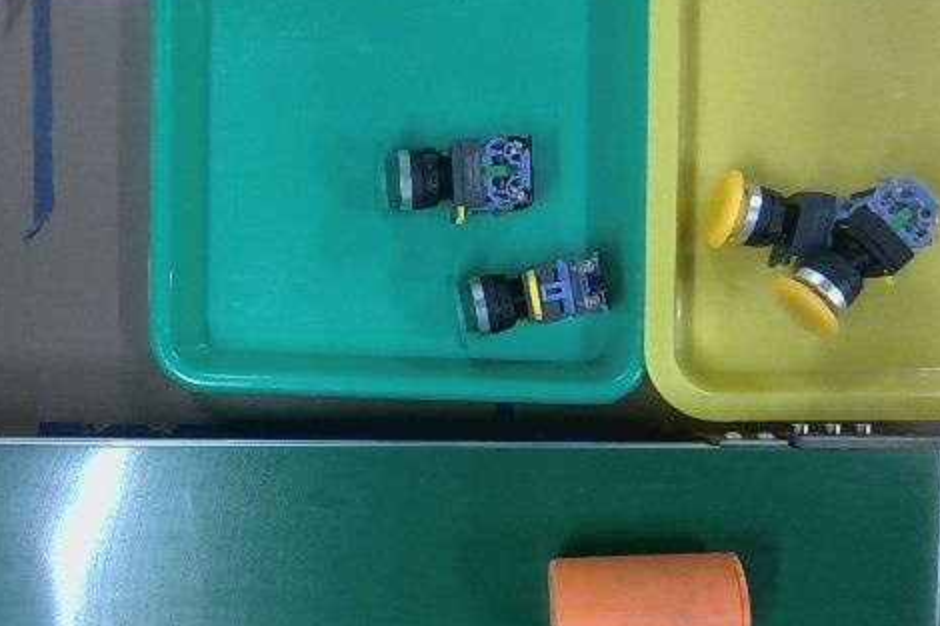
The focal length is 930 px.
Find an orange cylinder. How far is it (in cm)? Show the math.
Location: (621, 607)
Edges: (551, 612), (749, 605)
Size in the image = √((749 - 551)² + (612 - 605)²) = 198 px
True size ≈ 8.6 cm
Distance = focal length × true size / size in the image = 930 × 8.6 / 198 = 40.4 cm
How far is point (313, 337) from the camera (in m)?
0.489
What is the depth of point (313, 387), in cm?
46.8
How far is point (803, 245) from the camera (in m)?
0.447
